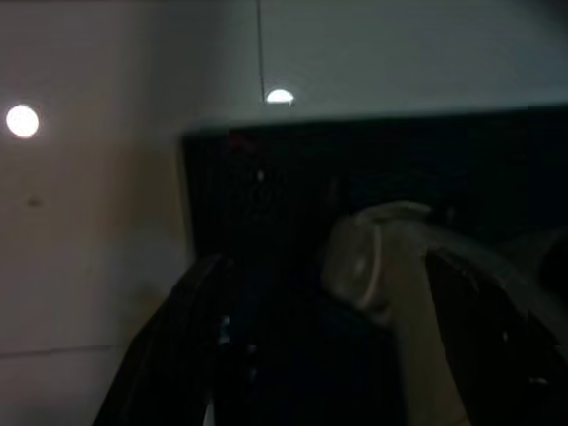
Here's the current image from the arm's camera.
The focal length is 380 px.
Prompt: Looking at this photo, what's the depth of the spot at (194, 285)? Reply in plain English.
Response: The camera is 88 mm from the spot at (194, 285).

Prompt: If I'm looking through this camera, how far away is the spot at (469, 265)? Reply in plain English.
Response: Roughly 95 mm.

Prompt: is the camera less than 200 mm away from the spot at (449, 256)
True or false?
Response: True.

